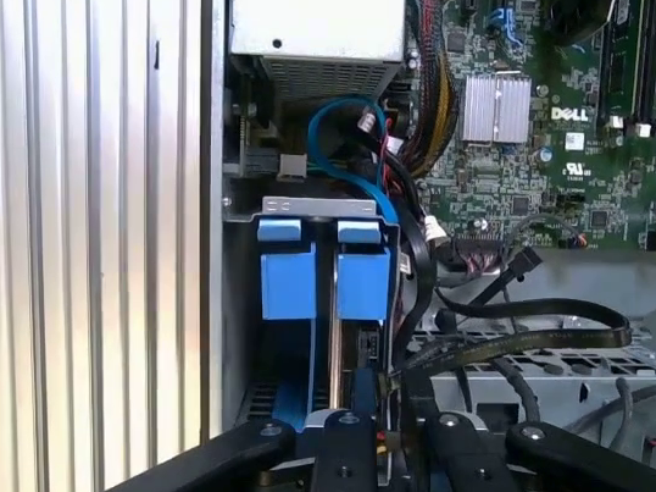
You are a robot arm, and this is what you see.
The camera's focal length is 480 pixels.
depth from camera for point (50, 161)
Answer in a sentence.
As far as I can tell, point (50, 161) is 33.3 centimetres from the camera.
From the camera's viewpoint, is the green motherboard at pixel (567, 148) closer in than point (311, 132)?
No
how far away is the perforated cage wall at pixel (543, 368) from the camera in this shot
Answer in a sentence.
The perforated cage wall at pixel (543, 368) sits 27.1 centimetres from the camera.
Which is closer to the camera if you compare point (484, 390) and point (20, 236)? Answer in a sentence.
Comparing how far point (484, 390) and point (20, 236) are from the camera, the nearer is point (484, 390).
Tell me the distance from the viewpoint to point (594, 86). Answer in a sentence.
Looking through the camera, point (594, 86) is about 31.5 centimetres away.
